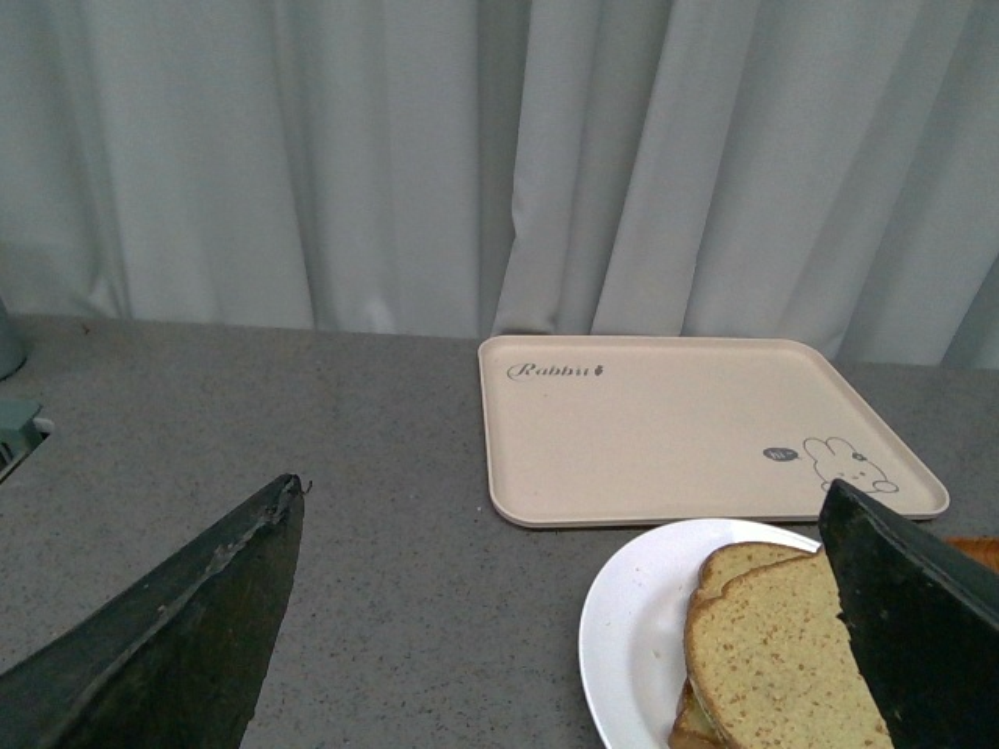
<question>The plate at pixel 632,670 on the left side of the tool?</question>
<answer>No.</answer>
<question>Sideways adjustment for the bread at pixel 771,667, in m? Reply in plain English.</question>
<answer>Roughly 0.131 m to the right for the bread at pixel 771,667.</answer>
<question>How much more must the gripper move forward for its fingers to be level with the plate at pixel 632,670, in m? Answer in a sentence.</question>
<answer>That'd be 0.149 m.</answer>
